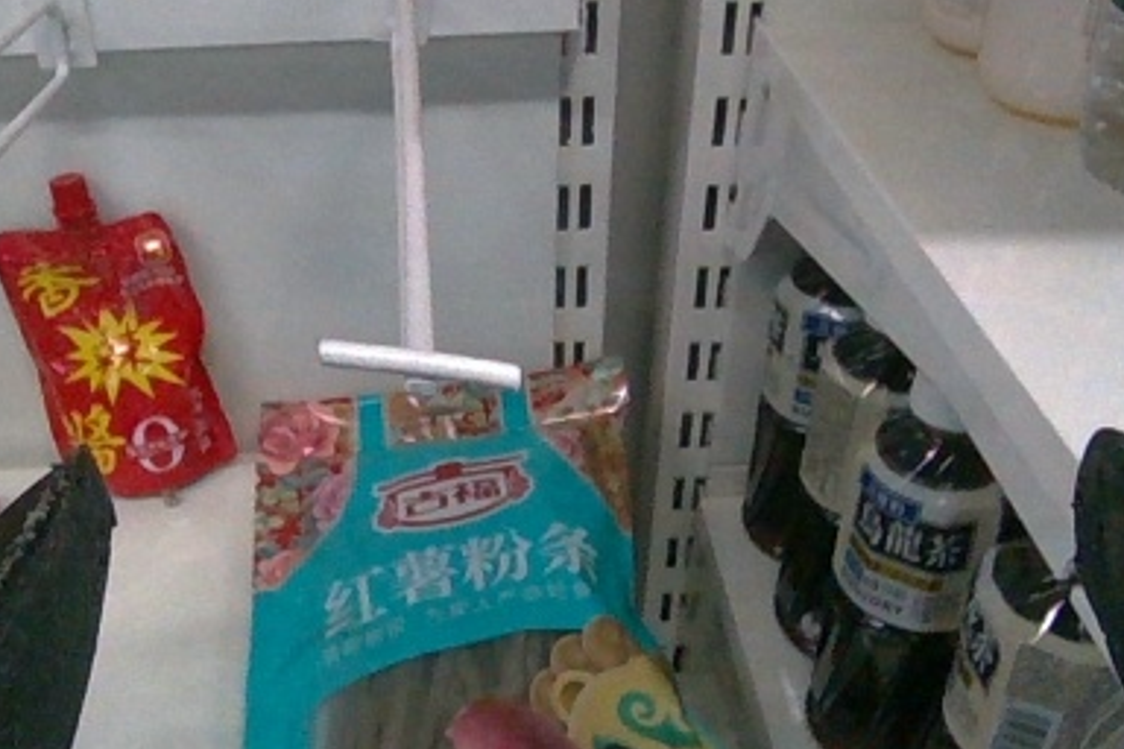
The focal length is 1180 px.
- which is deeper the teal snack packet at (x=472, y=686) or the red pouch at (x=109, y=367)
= red pouch
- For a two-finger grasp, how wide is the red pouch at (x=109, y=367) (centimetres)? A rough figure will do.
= 9
